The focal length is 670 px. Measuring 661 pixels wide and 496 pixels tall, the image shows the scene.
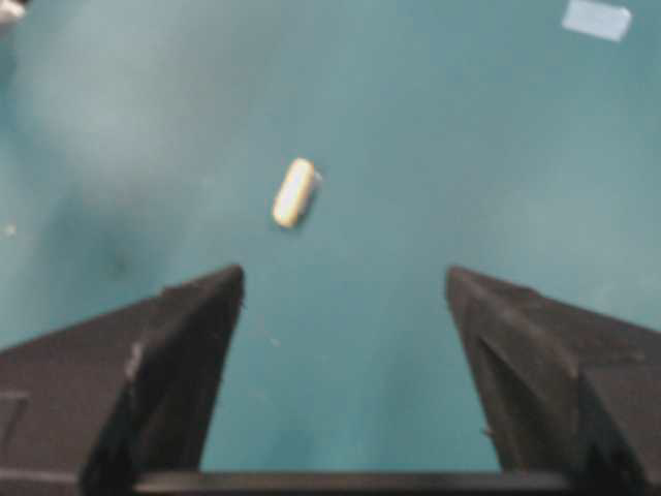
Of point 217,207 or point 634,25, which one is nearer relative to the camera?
point 217,207

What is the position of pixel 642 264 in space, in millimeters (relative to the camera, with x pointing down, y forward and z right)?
(3, 247, 117)

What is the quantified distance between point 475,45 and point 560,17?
42 millimetres

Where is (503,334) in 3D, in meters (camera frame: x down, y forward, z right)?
(0.014, 0.121, 0.032)

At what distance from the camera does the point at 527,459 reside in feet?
0.38

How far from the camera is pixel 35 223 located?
235mm

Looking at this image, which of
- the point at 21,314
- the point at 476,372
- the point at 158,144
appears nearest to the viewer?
the point at 476,372

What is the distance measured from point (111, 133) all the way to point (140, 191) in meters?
0.03

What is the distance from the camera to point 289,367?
0.736 feet

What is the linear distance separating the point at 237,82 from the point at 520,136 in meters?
0.11

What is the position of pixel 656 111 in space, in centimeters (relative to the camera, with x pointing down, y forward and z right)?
(-5.9, 27.3, 13.4)

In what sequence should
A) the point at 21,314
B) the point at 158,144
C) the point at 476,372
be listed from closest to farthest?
the point at 476,372
the point at 21,314
the point at 158,144

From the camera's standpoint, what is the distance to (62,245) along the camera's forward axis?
0.23 m

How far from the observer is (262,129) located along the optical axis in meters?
0.26

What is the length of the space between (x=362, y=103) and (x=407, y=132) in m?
0.02

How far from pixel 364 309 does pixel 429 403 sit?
38mm

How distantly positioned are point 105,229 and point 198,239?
0.03m

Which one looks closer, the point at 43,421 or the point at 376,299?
the point at 43,421

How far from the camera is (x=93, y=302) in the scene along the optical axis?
22.7cm

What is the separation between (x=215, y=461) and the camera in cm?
21.2

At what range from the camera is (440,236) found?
24.6cm

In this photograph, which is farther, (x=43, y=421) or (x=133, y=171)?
(x=133, y=171)

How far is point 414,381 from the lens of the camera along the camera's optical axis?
22.6cm
